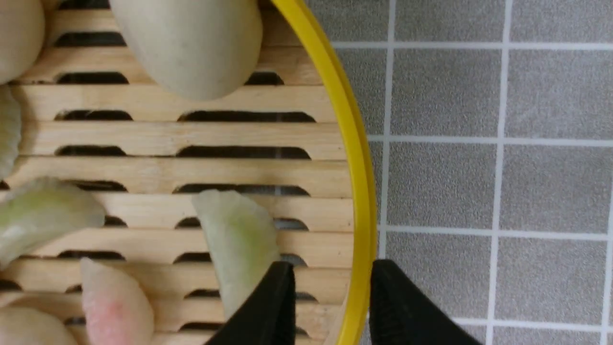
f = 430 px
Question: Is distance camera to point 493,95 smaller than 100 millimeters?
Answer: no

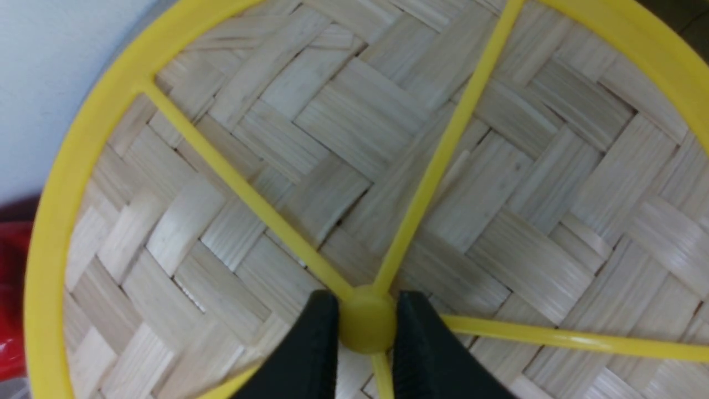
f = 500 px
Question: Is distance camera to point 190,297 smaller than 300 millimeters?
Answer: yes

